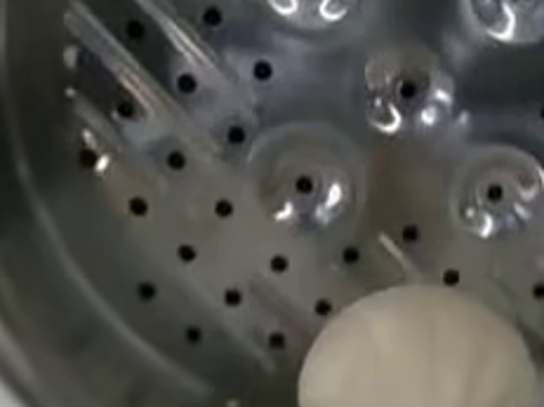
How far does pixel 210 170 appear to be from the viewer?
0.945 ft

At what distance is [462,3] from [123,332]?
169mm

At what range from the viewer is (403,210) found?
11.27 inches

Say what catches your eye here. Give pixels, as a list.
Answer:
- baozi (415,398)

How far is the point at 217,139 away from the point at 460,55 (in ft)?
0.298

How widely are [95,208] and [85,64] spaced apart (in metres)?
0.050

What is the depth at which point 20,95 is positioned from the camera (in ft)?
0.895

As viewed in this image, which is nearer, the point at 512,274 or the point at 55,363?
the point at 55,363

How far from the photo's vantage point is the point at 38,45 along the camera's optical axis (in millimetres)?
274

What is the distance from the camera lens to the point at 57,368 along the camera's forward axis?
24.8cm

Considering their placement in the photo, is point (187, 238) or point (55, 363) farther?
point (187, 238)

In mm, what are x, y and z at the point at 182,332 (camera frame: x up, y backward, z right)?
(-50, -302, -33)

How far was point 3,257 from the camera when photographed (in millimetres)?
254

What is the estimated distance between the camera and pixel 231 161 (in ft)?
0.942

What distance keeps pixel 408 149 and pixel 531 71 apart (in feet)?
0.167

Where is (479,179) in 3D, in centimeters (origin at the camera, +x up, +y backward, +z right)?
(0.9, -28.1, 7.7)

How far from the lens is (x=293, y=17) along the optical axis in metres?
0.272
